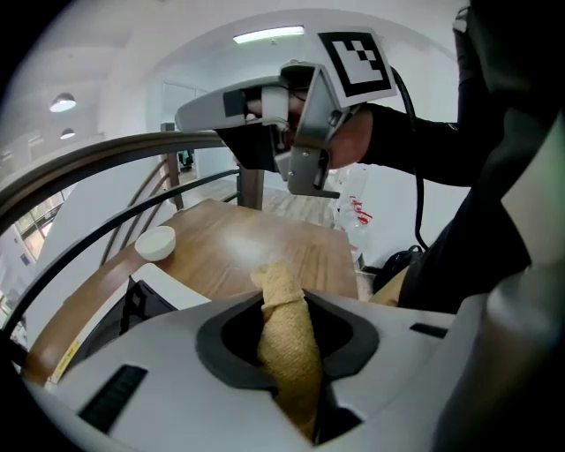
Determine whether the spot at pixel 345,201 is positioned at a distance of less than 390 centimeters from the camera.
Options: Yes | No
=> Yes
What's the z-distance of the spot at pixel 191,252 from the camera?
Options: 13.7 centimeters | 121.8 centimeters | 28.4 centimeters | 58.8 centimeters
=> 28.4 centimeters
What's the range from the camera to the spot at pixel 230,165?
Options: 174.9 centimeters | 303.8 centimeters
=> 303.8 centimeters
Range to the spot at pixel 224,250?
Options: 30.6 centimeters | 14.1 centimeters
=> 30.6 centimeters
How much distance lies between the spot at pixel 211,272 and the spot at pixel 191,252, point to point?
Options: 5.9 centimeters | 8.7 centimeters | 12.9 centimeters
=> 8.7 centimeters
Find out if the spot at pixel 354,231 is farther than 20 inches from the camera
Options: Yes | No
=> Yes
